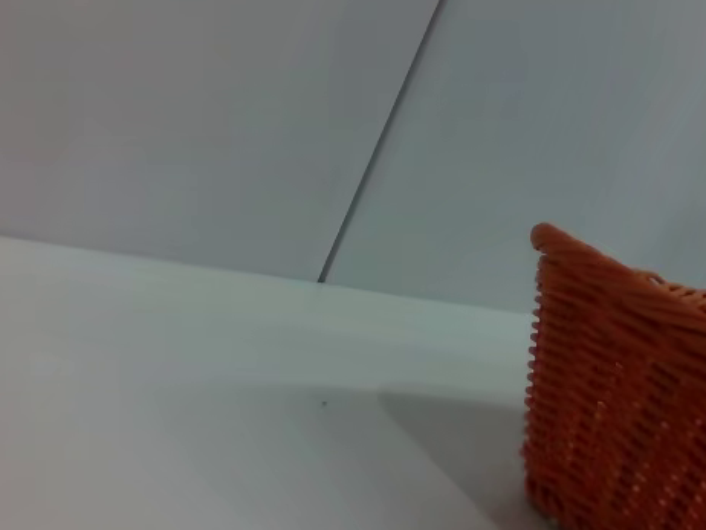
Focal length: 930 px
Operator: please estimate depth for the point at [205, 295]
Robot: 42.6 cm.
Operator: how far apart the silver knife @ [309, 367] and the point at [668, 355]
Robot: This photo doesn't show any silver knife.
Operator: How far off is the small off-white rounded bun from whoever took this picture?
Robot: I can't tell, because I don't see any small off-white rounded bun.
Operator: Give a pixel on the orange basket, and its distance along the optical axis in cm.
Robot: [673, 440], 29.5 cm
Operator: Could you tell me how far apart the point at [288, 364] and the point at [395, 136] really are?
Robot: 14.4 cm.
